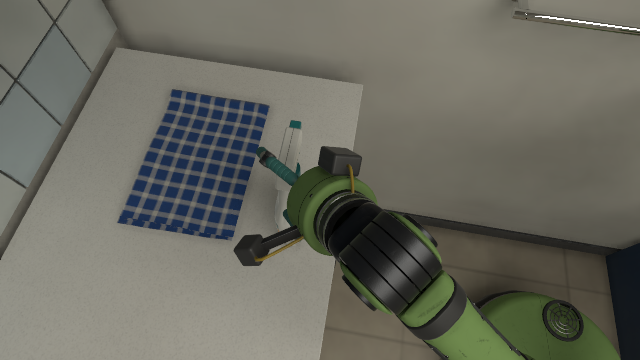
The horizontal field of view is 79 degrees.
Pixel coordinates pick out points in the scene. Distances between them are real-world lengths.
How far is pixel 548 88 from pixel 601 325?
3.932ft

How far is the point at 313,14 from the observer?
0.844 metres

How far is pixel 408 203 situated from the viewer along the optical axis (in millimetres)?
1604

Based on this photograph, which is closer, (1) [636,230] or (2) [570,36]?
(2) [570,36]

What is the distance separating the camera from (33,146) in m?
0.776

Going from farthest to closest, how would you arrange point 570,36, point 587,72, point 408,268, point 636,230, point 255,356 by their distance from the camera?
point 636,230 → point 587,72 → point 570,36 → point 255,356 → point 408,268

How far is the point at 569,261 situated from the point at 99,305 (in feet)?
5.833

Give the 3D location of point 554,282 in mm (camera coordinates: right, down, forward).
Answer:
(987, 432, 1650)

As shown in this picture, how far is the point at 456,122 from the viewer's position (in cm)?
108.5

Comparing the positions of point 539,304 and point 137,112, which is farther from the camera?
point 539,304

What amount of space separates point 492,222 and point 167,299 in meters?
1.351

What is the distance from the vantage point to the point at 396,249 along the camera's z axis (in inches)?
11.17

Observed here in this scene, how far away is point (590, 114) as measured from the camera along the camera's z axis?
96.7 centimetres

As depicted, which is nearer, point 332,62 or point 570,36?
point 570,36

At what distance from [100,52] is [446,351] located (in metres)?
0.978

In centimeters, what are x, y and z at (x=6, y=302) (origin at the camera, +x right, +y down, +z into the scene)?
(-56.2, 22.0, 70.2)

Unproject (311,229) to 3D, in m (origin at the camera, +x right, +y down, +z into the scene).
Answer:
(-0.008, 0.047, 0.374)

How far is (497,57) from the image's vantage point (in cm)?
86.1

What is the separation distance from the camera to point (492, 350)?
310mm

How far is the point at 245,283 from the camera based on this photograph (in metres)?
0.726

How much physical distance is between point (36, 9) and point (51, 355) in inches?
24.54

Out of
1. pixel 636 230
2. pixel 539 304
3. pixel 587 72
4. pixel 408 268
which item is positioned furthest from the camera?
pixel 636 230

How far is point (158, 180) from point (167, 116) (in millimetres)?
159
